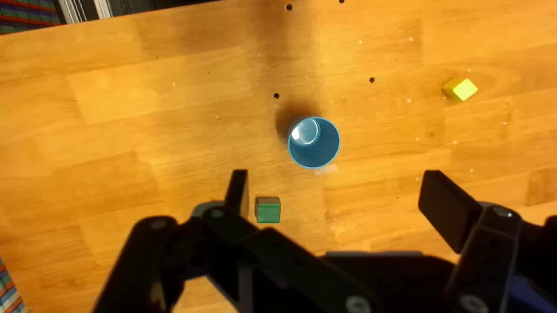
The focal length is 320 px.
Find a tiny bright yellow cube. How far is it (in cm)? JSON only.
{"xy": [462, 89], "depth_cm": 55.7}
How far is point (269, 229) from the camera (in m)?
0.099
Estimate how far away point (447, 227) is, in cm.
13.7
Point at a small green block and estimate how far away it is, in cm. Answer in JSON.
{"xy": [268, 213], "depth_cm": 60.2}
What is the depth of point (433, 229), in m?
0.669
